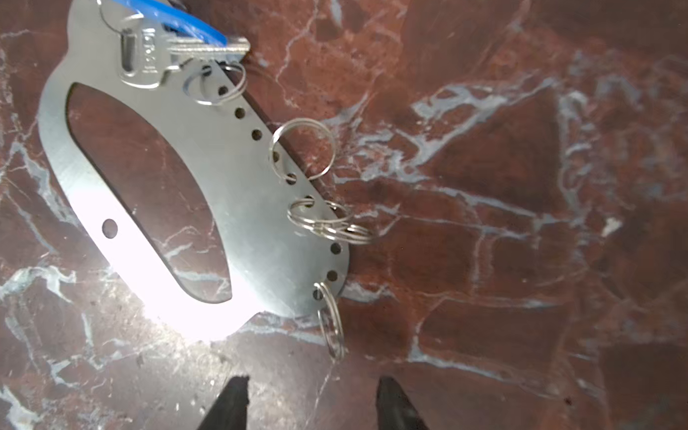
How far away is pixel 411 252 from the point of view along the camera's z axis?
12.4cm

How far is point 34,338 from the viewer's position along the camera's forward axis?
135 mm

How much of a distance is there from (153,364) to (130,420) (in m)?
0.03

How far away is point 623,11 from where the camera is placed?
0.11 m

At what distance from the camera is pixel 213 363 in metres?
0.13

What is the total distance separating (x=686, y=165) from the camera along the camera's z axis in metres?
0.12

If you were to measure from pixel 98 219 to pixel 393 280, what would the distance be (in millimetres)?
121

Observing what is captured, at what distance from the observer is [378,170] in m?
0.12

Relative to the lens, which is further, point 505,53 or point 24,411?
point 24,411

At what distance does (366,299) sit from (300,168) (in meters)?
0.05

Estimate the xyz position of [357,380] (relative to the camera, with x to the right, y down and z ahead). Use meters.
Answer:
(0.004, 0.057, 0.128)

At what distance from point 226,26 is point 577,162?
13.1 centimetres

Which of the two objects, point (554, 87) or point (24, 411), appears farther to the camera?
point (24, 411)

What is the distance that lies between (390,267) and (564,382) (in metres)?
0.07

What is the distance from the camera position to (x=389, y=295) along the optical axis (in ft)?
0.41

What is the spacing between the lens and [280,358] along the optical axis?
129 mm

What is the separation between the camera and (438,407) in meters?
0.13

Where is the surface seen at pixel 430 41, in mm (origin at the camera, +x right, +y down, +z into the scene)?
(29, -56, 118)

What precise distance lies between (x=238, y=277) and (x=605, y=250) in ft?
0.41

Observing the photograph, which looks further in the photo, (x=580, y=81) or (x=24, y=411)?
(x=24, y=411)

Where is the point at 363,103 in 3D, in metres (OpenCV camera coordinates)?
(0.006, -0.038, 0.120)
